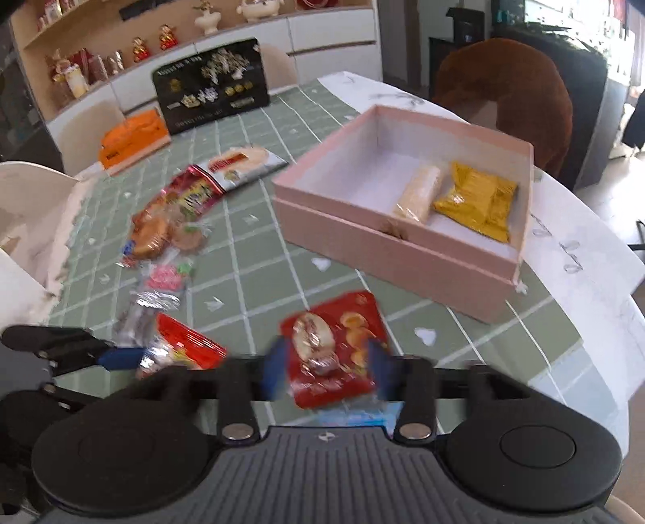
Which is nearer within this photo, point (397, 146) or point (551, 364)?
point (551, 364)

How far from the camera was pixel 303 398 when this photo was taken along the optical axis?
6.82 inches

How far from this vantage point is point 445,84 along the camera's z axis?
849 mm

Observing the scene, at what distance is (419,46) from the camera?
7.342ft

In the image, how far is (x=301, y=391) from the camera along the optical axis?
17.4 centimetres

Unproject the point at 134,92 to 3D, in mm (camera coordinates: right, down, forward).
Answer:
(-836, -787, 932)

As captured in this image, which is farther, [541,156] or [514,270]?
[541,156]

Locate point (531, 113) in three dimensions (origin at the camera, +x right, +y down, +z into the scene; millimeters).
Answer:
(564, -438, 598)

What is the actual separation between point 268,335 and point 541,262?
9.89 inches

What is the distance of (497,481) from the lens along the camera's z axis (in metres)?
0.038

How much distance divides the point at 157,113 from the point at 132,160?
4.21 inches

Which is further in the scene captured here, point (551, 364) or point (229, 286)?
point (229, 286)

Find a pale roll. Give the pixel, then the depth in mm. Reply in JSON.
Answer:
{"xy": [419, 193], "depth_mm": 270}

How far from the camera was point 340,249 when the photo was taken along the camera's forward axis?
9.50 inches

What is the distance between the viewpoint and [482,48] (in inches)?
26.72

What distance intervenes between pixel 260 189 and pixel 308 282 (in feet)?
0.513

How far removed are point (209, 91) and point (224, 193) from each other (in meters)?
0.326

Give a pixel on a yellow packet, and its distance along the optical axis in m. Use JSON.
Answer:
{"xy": [477, 199], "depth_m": 0.253}

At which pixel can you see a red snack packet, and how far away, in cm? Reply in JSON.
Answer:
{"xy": [335, 346], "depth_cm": 18.5}

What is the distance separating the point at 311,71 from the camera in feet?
3.779
